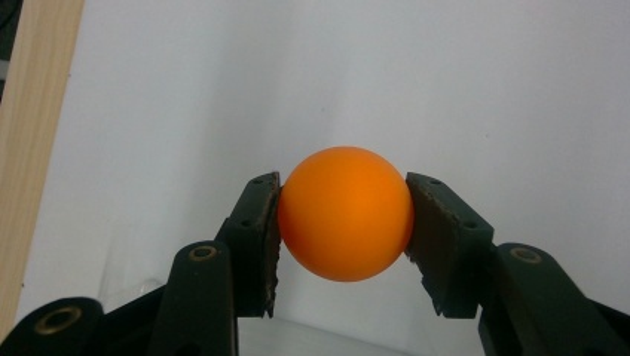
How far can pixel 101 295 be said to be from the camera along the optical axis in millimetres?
294

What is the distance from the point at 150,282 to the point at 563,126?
35.9 centimetres

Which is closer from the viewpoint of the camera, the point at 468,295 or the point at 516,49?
the point at 468,295

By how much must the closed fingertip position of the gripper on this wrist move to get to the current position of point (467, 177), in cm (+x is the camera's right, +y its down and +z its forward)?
(10.7, -0.8, 13.2)

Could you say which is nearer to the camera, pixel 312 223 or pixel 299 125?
pixel 312 223

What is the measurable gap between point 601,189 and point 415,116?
142 millimetres

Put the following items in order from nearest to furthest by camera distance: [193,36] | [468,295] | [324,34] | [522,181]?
[468,295]
[522,181]
[324,34]
[193,36]

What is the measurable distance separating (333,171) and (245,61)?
232 mm

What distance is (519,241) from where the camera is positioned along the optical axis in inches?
9.36

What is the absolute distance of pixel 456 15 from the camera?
253 millimetres

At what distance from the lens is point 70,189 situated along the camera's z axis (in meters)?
0.30

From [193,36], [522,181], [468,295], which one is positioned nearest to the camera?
[468,295]

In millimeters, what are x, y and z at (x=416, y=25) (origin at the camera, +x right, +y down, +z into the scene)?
(82, -123, 258)

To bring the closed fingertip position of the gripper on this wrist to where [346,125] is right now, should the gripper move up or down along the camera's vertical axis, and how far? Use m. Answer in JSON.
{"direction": "up", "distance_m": 0.051}

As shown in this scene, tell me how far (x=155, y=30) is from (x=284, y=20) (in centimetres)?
12.4

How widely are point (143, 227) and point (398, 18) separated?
28.5 cm

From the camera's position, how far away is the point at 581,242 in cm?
23.1

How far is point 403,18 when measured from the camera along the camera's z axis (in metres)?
0.26

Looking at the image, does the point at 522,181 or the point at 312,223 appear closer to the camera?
the point at 312,223

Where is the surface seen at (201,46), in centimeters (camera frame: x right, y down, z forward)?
(-10.2, -11.8, 28.8)

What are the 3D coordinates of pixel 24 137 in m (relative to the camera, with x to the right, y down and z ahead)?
(-0.306, -0.043, 0.337)

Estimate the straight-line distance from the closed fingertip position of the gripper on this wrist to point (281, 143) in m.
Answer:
0.17

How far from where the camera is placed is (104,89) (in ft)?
0.99

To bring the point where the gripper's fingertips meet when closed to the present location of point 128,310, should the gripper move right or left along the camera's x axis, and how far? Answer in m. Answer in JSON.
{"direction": "left", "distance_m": 0.044}

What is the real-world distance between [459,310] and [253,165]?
0.736 feet

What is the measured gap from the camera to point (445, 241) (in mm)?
70

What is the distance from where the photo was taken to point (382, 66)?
261 mm
